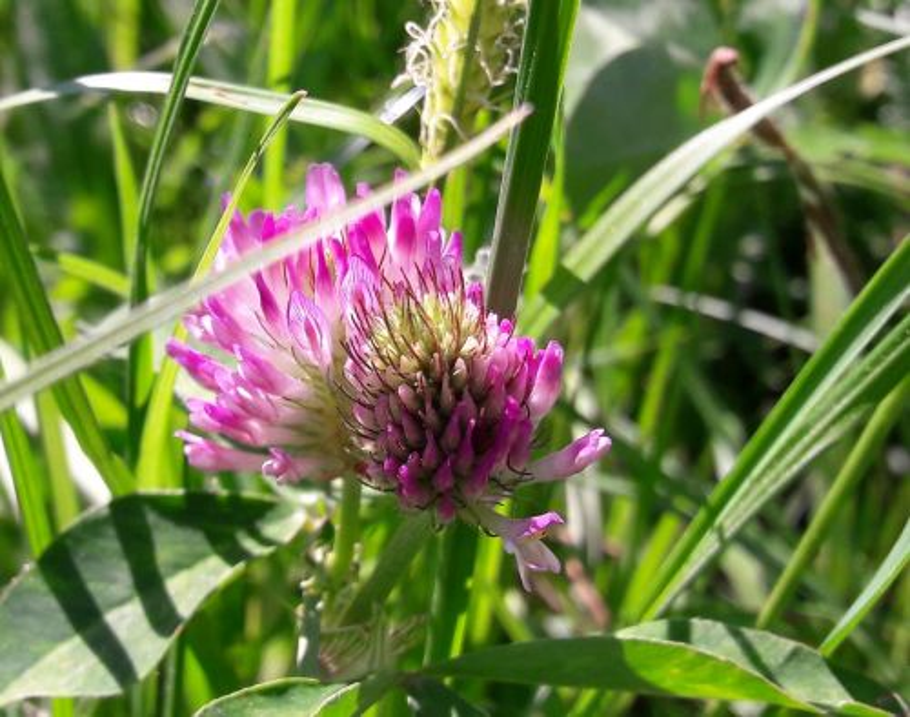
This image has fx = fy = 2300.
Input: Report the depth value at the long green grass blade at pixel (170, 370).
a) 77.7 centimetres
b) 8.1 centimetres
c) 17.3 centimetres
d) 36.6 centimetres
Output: c) 17.3 centimetres
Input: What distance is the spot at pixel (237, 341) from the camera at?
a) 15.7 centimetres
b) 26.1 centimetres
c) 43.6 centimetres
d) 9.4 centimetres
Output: a) 15.7 centimetres
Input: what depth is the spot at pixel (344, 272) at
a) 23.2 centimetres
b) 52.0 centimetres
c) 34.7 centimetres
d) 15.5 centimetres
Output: d) 15.5 centimetres
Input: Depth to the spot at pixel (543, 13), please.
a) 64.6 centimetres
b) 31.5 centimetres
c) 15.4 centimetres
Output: c) 15.4 centimetres
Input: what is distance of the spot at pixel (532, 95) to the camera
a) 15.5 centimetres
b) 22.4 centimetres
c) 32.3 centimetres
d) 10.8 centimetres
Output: a) 15.5 centimetres
